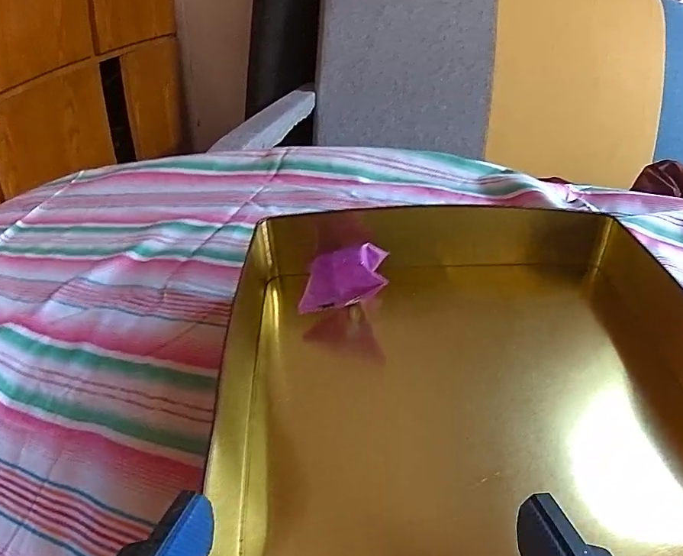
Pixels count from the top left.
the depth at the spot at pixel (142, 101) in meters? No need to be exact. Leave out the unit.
1.09
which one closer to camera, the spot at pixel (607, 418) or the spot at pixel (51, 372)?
spot at pixel (607, 418)
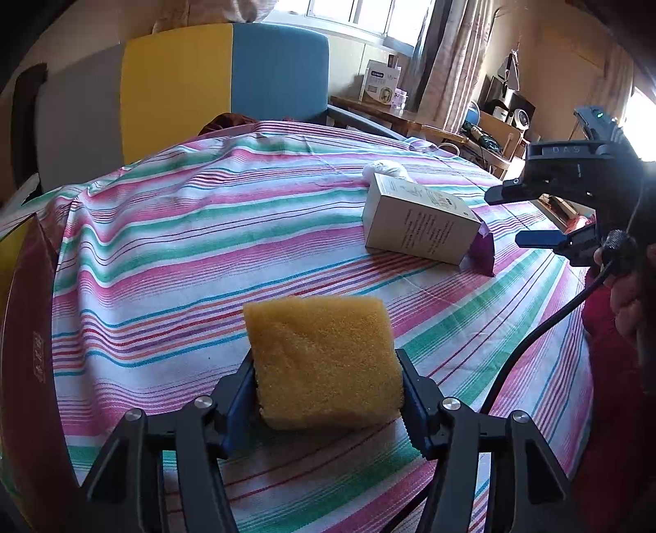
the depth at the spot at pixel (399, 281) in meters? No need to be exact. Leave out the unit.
0.19
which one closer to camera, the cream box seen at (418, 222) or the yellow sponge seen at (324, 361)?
yellow sponge
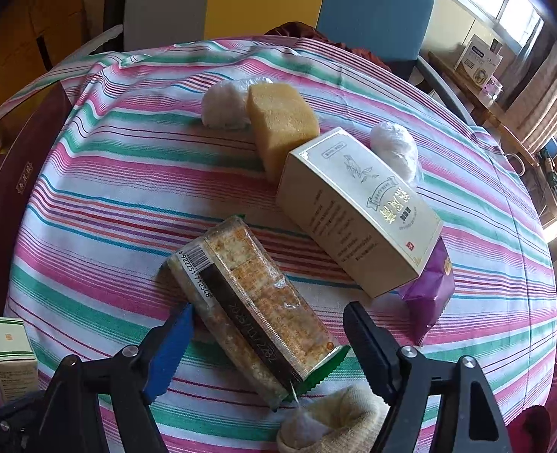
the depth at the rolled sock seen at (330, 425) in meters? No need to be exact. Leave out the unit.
0.07
